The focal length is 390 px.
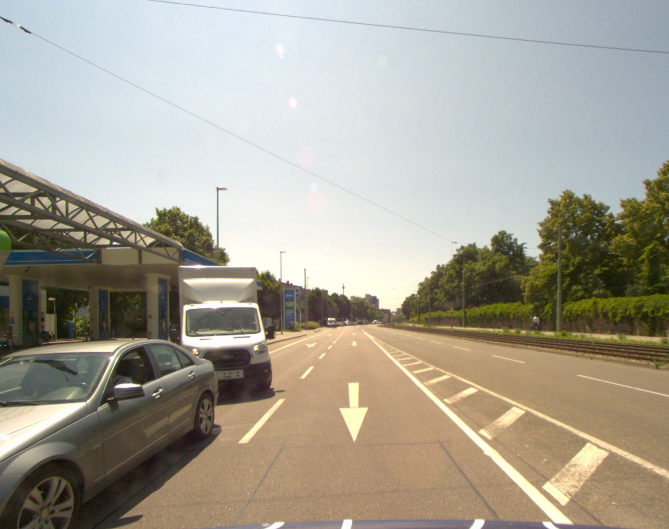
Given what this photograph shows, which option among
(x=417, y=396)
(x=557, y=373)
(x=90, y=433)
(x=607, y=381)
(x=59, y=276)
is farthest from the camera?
(x=59, y=276)

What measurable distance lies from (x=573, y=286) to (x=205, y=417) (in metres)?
41.4

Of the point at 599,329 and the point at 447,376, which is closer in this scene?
the point at 447,376

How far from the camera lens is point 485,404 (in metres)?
7.01

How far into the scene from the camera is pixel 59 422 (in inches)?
121

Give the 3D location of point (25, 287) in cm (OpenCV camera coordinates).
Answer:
(-2032, 167, 2653)

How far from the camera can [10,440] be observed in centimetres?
290

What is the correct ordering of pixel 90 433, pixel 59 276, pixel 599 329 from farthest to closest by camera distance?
pixel 599 329 → pixel 59 276 → pixel 90 433

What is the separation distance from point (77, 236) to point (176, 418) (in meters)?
19.0

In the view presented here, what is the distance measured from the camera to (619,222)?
131 ft

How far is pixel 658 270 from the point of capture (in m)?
29.1

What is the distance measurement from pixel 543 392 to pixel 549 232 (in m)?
41.2

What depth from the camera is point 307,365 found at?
1525 cm

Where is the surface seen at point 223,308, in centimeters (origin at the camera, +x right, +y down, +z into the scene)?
(-291, 121, 1033)

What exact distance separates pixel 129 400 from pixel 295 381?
24.0 ft

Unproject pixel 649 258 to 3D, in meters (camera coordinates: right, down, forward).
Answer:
(24.40, -0.37, 29.65)

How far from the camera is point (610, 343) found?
22635 mm

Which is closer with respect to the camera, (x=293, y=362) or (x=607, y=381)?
(x=607, y=381)

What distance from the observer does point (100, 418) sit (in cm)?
322

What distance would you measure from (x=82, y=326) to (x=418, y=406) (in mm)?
52636

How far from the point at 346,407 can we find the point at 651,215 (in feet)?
132

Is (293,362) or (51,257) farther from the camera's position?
(51,257)

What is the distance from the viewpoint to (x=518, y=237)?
7301 cm
